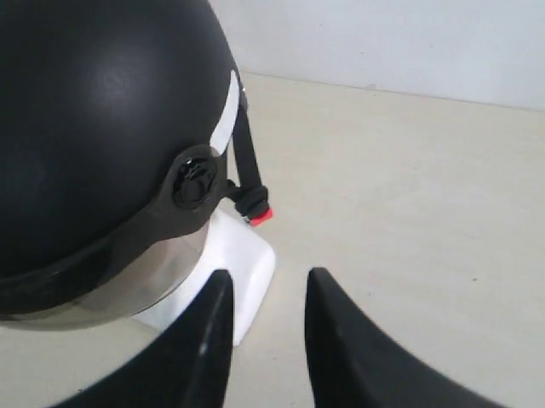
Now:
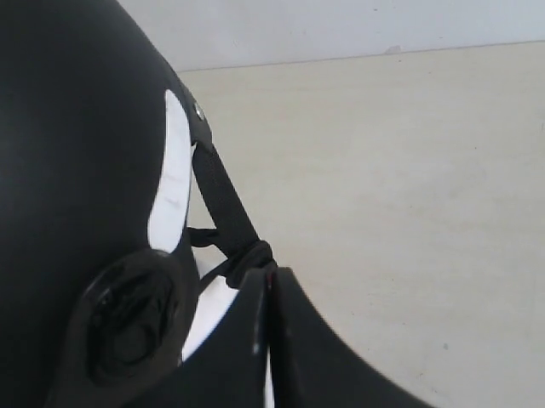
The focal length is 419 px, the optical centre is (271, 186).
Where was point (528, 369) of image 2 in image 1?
[408, 320]
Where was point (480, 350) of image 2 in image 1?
[379, 304]
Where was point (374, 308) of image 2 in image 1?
[310, 267]
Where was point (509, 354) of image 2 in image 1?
[397, 309]
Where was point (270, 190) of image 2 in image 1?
hidden
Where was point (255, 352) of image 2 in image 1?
on the gripper
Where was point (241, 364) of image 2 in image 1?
on the gripper
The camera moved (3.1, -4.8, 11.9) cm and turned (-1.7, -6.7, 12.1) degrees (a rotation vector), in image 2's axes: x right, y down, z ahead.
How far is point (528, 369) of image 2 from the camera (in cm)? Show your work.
Same point in image 1: (408, 320)
Lens distortion: small
Without the rotation = (408, 320) rotated by (1.7, 6.7, -12.1) degrees = (488, 275)
Disparity in y = 275 − 369 = -94 px
Pixels from centre = 275 − 186 = 89 px
Depth = (focal length × move down − pixels from centre × move ahead) ÷ disparity = (419 × (-4.8) − 89 × 11.9) ÷ (-94) = (-2011.2 − 1059.1) ÷ (-94) = -3070.3 ÷ (-94) = 32.7 cm
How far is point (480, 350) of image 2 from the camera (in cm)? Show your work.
Same point in image 1: (379, 304)
Lens distortion: small
Without the rotation = (379, 304) rotated by (1.7, 6.7, -12.1) degrees = (454, 264)
Disparity in y = 264 − 350 = -86 px
Pixels from centre = 264 − 186 = 78 px
Depth = (focal length × move down − pixels from centre × move ahead) ÷ disparity = (419 × (-4.8) − 78 × 11.9) ÷ (-86) = (-2011.2 − 928.2) ÷ (-86) = -2939.4 ÷ (-86) = 34.2 cm
